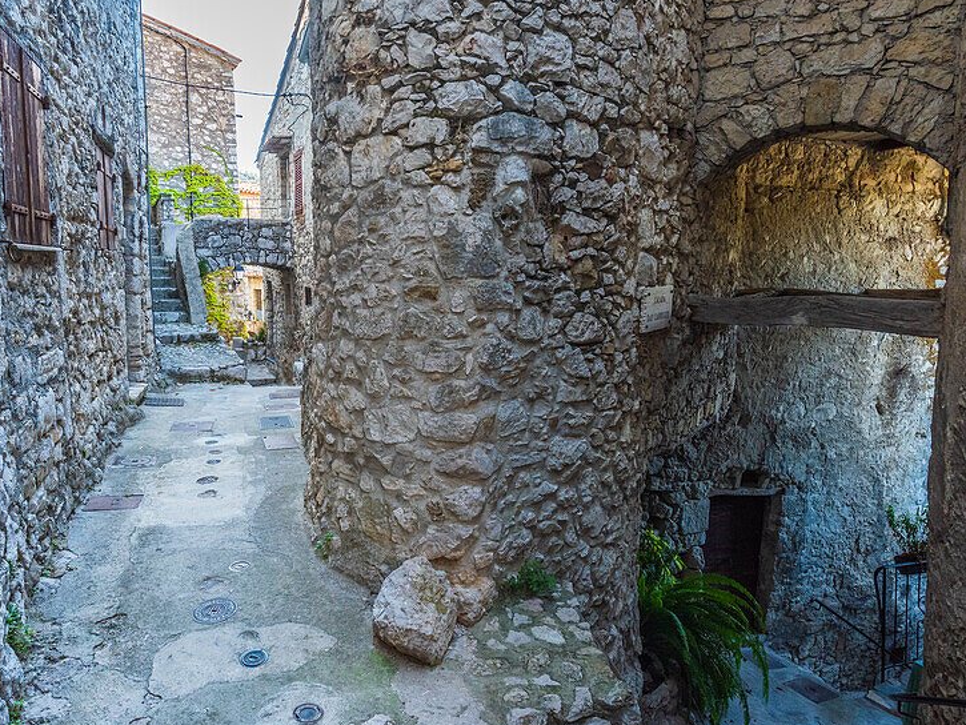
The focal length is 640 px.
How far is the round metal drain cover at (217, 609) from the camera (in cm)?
329.1
